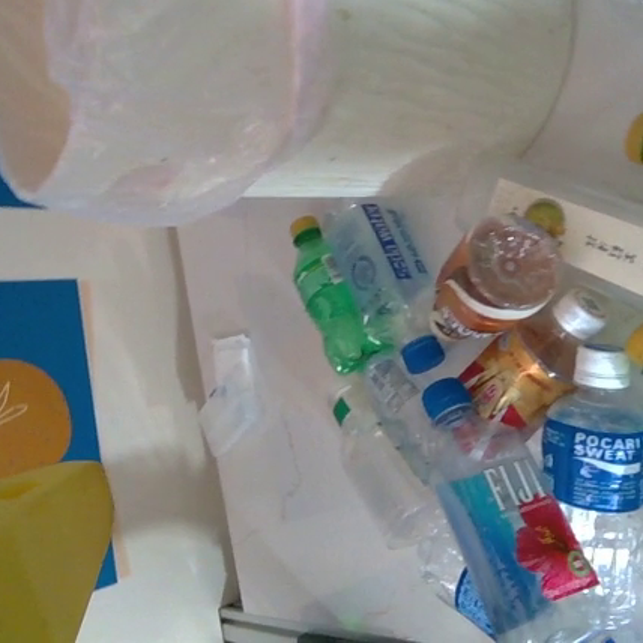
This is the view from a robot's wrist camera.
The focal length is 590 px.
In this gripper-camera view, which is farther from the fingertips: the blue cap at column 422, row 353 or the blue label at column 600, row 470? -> The blue cap
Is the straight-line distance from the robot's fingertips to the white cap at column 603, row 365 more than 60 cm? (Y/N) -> N
